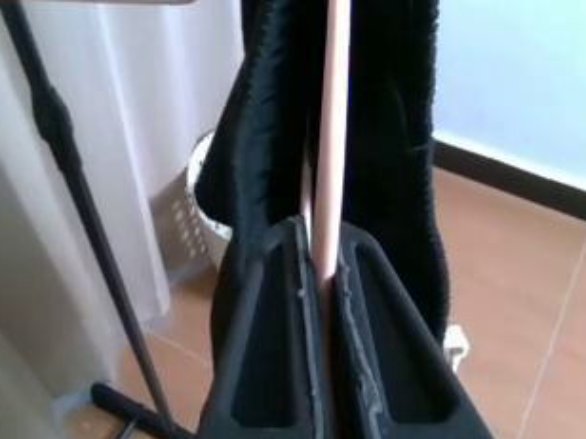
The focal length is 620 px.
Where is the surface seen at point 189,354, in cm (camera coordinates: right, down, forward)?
(-23.9, 31.1, 139.5)

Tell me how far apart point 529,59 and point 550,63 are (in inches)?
1.87

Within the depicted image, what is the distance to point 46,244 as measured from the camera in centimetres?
95.4

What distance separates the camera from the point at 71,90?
0.93 metres

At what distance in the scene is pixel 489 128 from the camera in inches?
64.88

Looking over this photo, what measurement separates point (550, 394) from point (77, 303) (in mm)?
972

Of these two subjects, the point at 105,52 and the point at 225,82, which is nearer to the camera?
the point at 105,52

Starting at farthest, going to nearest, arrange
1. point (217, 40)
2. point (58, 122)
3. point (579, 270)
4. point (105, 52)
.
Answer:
point (579, 270)
point (217, 40)
point (105, 52)
point (58, 122)

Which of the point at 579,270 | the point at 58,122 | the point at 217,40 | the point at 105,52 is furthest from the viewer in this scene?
the point at 579,270

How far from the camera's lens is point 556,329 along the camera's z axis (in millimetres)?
1403

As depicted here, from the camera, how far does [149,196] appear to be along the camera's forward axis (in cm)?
122.2

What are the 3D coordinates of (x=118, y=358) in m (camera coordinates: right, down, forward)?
(-0.385, 0.307, 1.335)

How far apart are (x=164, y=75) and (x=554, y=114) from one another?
94.2 cm

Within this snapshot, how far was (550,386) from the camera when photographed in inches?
51.24

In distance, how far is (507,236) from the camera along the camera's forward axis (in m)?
1.62

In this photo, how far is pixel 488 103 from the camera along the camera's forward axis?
160.6 centimetres

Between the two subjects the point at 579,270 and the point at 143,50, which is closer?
the point at 143,50

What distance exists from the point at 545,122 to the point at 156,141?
94.6cm

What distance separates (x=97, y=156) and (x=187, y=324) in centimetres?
55.4

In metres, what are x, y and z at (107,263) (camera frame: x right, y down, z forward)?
(-0.248, 0.059, 0.816)

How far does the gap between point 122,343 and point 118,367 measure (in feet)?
0.18

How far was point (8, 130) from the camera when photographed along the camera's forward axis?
833mm

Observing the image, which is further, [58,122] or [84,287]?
[84,287]
